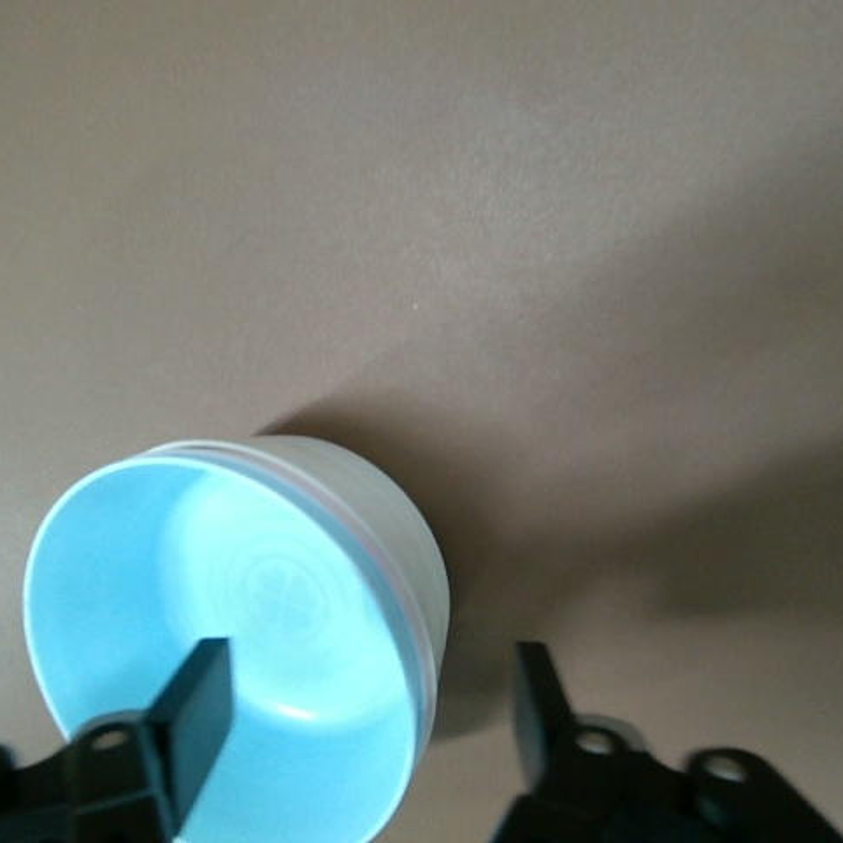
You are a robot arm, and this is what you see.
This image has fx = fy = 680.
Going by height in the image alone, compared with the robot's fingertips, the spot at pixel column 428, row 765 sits lower.
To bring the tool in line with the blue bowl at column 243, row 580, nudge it left.
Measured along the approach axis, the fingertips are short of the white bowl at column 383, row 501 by 1.1 inches.
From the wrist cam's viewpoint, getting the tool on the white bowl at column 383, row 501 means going up.
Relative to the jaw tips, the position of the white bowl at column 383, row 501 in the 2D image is higher.
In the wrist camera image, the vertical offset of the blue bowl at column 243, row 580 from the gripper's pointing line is 0.2 inches up.
